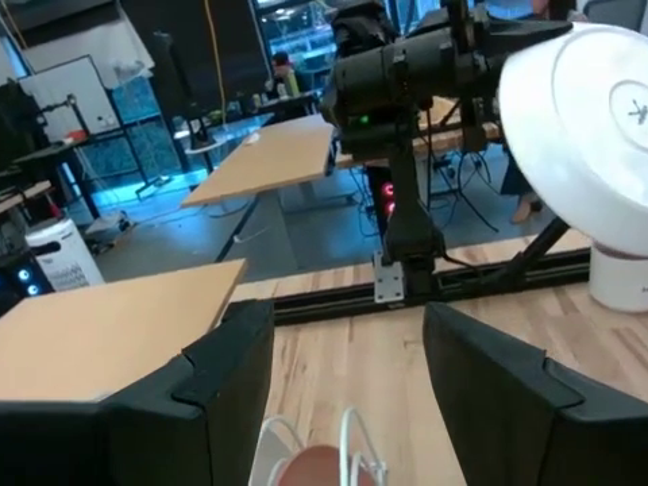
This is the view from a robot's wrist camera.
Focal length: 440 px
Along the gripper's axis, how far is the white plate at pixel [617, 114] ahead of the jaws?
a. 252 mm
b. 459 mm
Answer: a
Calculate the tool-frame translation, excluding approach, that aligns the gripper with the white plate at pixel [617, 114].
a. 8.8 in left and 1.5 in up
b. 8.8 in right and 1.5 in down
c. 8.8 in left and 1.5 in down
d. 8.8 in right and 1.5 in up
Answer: d
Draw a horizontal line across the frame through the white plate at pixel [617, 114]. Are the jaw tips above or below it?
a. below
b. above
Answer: a
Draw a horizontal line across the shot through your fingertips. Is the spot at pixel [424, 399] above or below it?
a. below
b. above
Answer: a
